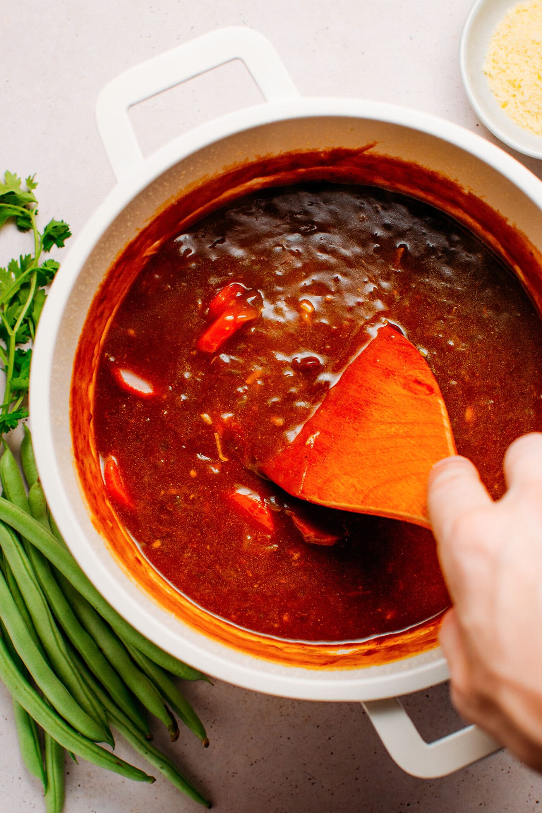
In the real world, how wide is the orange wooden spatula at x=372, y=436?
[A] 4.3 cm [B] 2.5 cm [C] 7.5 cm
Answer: C
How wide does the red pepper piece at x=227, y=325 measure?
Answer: 1.0 cm.
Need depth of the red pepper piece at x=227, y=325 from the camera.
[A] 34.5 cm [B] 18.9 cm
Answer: A
